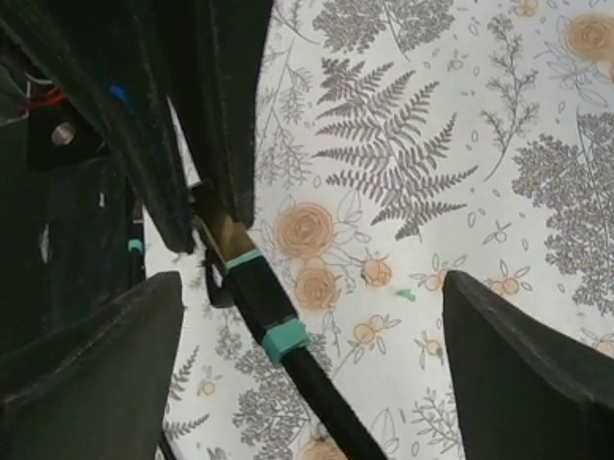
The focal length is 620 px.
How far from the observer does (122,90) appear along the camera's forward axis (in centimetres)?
10.4

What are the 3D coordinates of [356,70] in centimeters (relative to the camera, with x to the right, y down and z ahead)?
(3.6, -11.7, 45.0)

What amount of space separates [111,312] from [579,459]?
0.261 ft

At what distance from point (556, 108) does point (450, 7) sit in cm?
11.5

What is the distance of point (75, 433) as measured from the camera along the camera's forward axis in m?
0.086

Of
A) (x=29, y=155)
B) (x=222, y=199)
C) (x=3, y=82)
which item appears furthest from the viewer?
(x=3, y=82)

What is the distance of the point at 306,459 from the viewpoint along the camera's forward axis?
1.178 feet

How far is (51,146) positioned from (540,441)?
1.563ft

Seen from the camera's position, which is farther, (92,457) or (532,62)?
(532,62)

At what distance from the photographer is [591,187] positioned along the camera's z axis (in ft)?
1.237

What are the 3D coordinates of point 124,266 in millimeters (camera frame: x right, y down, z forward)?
(-127, 25, 436)

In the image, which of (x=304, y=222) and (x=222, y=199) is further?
(x=304, y=222)

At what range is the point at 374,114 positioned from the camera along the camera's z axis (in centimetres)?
43.2

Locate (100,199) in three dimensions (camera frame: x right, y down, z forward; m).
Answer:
(-0.154, -0.023, 0.466)

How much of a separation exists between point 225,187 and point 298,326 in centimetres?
3.4

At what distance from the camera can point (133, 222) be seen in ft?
1.472

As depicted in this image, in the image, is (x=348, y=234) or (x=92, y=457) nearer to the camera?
(x=92, y=457)

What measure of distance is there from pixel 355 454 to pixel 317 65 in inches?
14.80

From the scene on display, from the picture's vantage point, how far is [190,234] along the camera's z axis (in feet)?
0.451

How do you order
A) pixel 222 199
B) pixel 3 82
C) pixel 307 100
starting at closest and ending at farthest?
pixel 222 199 < pixel 307 100 < pixel 3 82

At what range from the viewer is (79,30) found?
0.093 m

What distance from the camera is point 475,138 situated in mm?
407

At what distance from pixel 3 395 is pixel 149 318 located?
0.149ft
